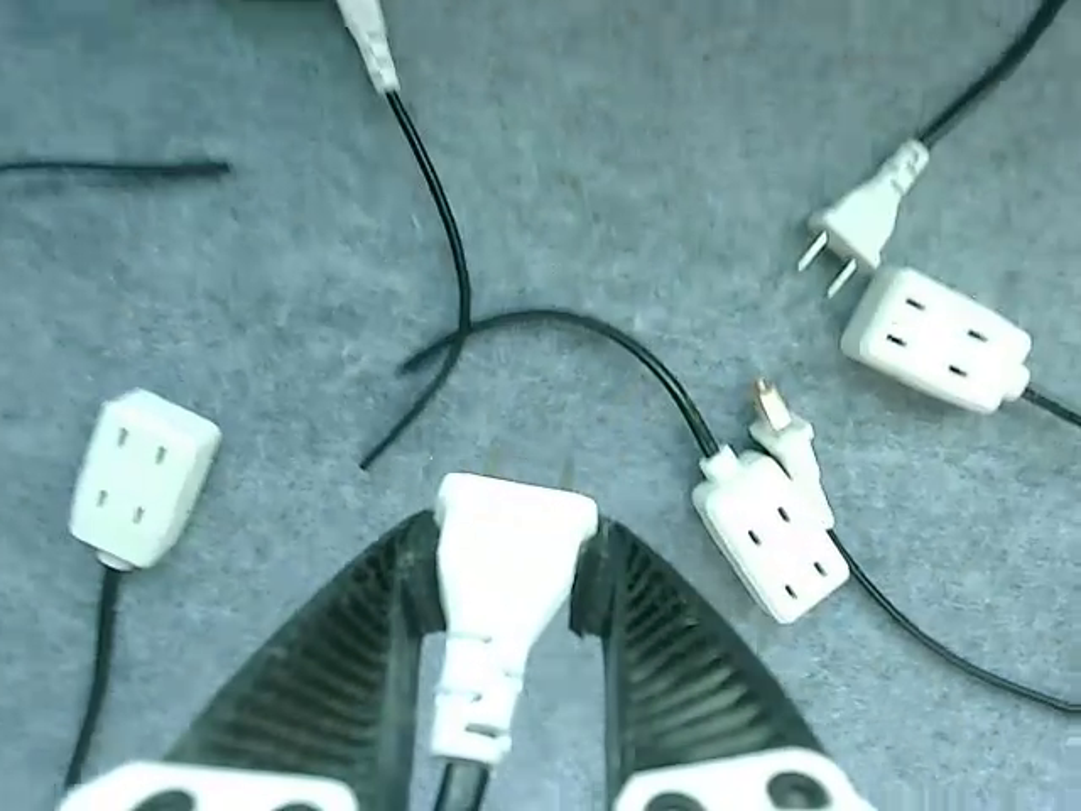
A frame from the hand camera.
For the held plug @ column 500, row 583 and the lone socket block @ column 142, row 477, whose distance to the camera is larger?
The lone socket block
Depth to the loose plug @ column 863, row 217, please. (in metres) No need to be exact.
0.23 m
The length of the lone socket block @ column 142, row 477 is what in metres? No need to be exact.
0.06 m
